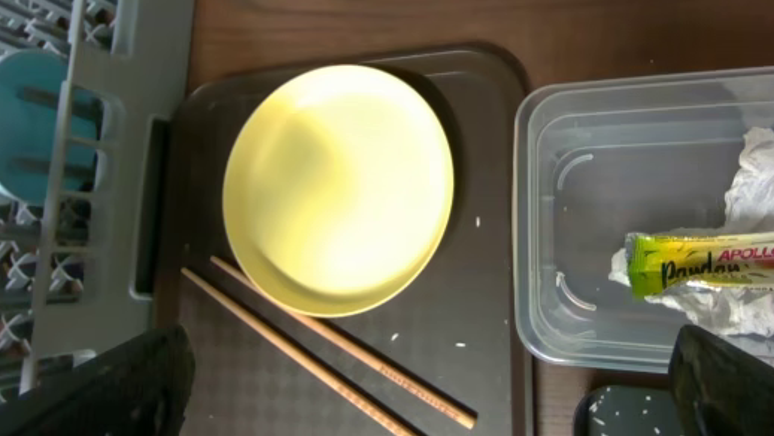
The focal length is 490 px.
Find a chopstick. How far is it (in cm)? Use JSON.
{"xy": [296, 353], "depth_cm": 36.1}
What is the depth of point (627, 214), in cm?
31.2
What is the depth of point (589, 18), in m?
0.342
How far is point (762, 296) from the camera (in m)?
0.253
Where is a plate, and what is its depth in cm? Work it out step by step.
Pixel: (337, 176)
Edges: (337, 66), (337, 315)
Span in the image = 315 - 66 = 249 px
True span ~ 18.7 cm
Distance from the camera = focal length * true span / span in the image = 490 * 18.7 / 249 = 36.8 cm
